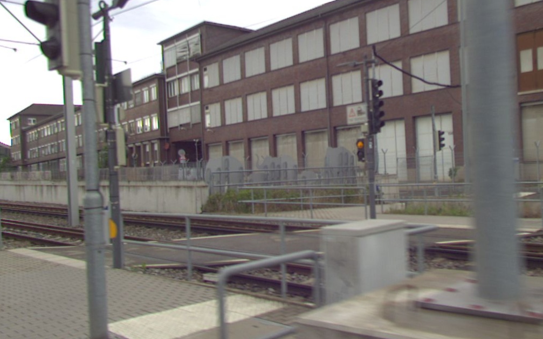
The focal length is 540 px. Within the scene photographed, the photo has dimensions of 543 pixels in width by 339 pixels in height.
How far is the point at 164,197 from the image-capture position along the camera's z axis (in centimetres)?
2218

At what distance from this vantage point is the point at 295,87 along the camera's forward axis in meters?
49.8

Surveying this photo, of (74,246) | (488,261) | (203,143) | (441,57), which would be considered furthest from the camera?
(203,143)

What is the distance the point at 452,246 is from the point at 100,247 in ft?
24.1

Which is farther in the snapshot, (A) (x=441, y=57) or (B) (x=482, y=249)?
(A) (x=441, y=57)

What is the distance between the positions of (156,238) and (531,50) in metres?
28.7

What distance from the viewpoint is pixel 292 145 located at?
167 ft

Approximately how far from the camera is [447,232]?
11503 millimetres

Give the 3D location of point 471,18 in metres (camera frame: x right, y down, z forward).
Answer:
(0.94, -0.69, 2.49)

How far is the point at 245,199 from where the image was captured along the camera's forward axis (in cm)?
1838

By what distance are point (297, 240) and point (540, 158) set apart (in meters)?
27.5

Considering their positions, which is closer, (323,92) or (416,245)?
(416,245)

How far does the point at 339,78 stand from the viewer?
45749 millimetres

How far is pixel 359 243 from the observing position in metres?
10.7

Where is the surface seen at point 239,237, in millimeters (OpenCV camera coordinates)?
(-721, 1531, 12538)

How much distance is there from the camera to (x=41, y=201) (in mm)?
33366

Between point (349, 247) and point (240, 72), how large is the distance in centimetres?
4742

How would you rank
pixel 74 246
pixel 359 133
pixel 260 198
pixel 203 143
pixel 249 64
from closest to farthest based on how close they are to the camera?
pixel 74 246 < pixel 260 198 < pixel 359 133 < pixel 249 64 < pixel 203 143

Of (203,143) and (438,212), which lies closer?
(438,212)

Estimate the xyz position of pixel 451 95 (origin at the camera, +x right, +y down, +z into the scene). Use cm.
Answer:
(1279, -515, 3755)

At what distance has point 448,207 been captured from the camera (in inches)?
611

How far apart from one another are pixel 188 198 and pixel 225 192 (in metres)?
1.73

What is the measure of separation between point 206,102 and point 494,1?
60.1m
